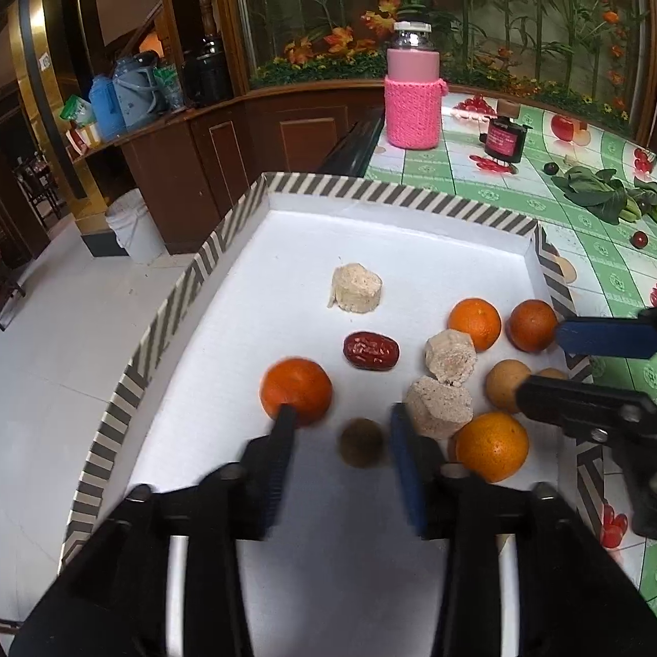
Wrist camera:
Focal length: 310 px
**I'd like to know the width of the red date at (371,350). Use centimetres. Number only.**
1.9

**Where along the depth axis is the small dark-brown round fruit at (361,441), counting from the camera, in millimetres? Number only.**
140

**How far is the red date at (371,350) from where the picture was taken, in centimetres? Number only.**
15.4

